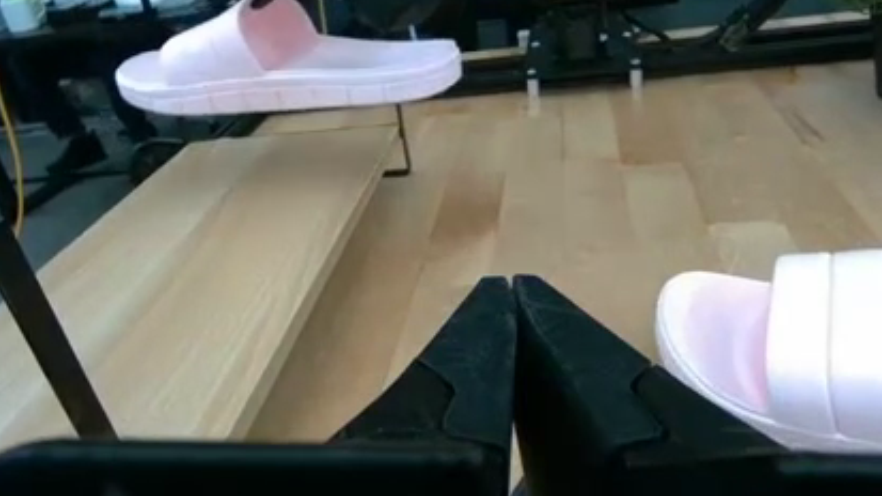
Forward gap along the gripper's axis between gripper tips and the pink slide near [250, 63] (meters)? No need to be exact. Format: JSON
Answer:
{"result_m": 0.38}
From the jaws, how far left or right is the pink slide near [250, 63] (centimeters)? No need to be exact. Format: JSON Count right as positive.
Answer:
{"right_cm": -15}
